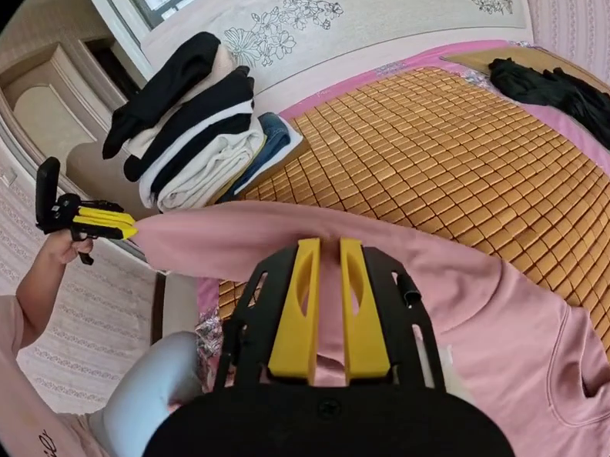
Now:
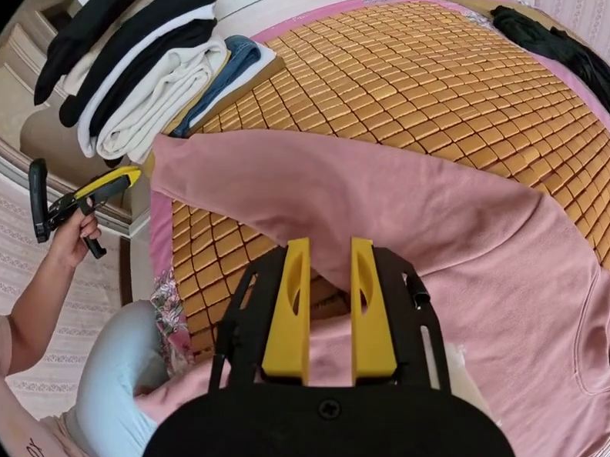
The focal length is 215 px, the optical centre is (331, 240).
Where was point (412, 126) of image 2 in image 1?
[404, 203]
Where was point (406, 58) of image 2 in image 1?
[406, 136]
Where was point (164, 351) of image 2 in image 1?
[201, 371]
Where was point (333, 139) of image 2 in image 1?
[344, 213]
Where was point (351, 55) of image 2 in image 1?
[362, 136]
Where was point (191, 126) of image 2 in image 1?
[235, 193]
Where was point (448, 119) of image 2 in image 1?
[434, 194]
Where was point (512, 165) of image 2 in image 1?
[487, 229]
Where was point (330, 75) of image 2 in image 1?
[344, 156]
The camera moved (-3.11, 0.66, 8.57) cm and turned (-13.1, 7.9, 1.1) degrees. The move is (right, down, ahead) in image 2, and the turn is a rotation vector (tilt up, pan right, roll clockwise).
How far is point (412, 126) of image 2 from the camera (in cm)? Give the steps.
Match in image 1: (404, 203)
Lens distortion: too large to triangulate
Depth by eye ≈ 23.9 cm
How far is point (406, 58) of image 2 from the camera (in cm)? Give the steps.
Match in image 1: (406, 136)
Lens distortion: too large to triangulate
Depth by eye ≈ 28.4 cm
